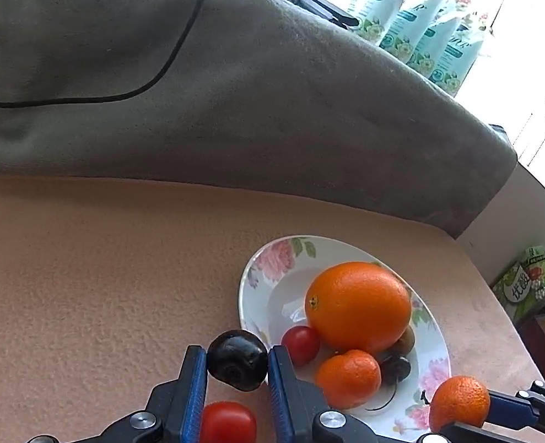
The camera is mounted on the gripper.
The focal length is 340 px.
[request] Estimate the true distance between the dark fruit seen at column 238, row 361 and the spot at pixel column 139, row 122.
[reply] 191 mm.
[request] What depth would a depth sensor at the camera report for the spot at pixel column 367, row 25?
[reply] 428 mm.
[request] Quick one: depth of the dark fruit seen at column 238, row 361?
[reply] 110 mm.
